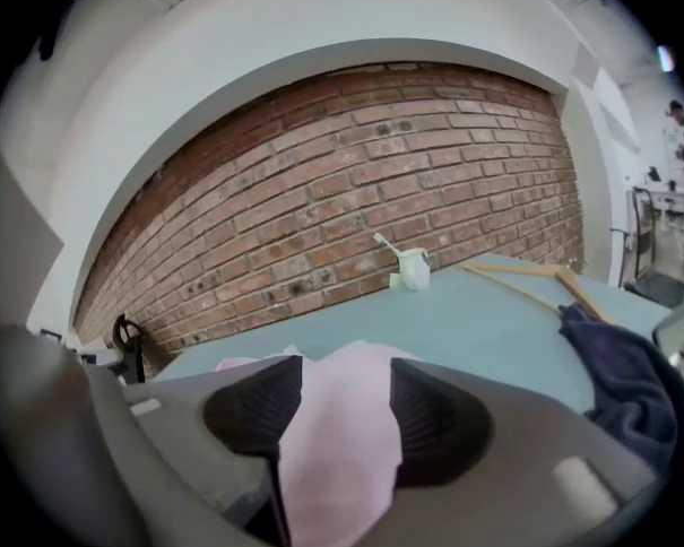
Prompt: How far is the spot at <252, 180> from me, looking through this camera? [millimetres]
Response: 425 millimetres

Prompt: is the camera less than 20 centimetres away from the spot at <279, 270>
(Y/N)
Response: N

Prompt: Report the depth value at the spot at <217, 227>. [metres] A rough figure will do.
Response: 0.46 metres

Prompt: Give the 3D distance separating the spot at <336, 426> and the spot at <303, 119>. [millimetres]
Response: 652 millimetres

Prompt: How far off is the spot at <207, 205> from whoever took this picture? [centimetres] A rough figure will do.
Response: 44 centimetres

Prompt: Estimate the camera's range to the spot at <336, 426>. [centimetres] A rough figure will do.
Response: 14 centimetres

